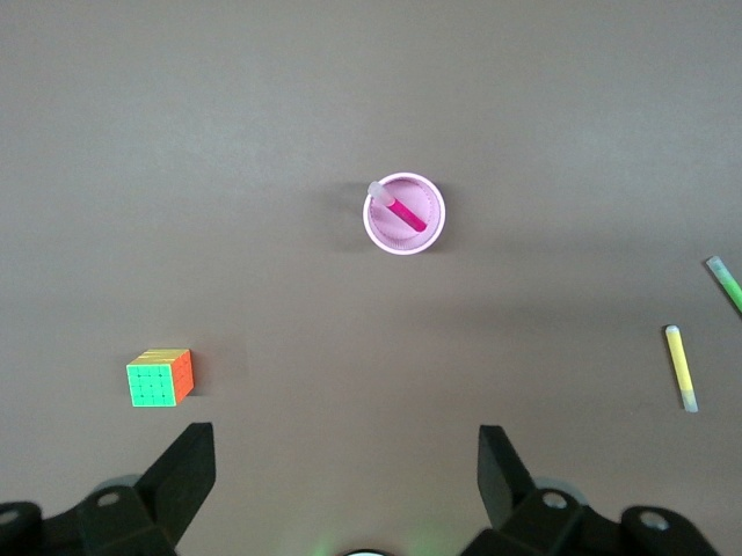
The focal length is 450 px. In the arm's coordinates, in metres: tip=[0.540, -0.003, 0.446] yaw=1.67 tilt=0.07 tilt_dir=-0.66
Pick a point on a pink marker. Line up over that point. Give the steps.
Pink marker: pixel (377, 191)
Going straight down, the gripper lands at: (382, 283)
Gap right in the picture ≈ 0.000 m
Gap up in the picture ≈ 0.115 m
Picture right, in the arm's axes = (cos(yaw), sin(yaw)) = (cos(1.67), sin(1.67)) = (-0.099, 0.995)
Picture up, in the arm's axes = (-sin(yaw), cos(yaw)) = (-0.995, -0.099)
Move = gap right × picture right + gap up × picture up = 0.000 × (-0.099, 0.995) + 0.115 × (-0.995, -0.099) = (-0.114, -0.011) m
Goal = tip + move = (0.540, -0.003) + (-0.114, -0.011) = (0.426, -0.014) m
Distance to move = √((-0.114)² + (-0.011)²) = 0.115 m
Lined up before moving (within 0.02 m)? 0.115 ≥ 0.02, so no
